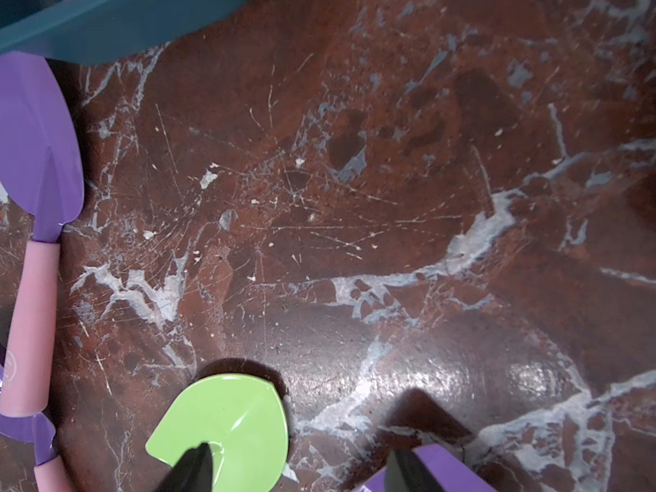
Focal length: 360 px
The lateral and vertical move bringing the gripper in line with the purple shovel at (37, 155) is sixteen centimetres to the left and four centimetres up.
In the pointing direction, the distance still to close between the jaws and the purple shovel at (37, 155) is sixteen centimetres.
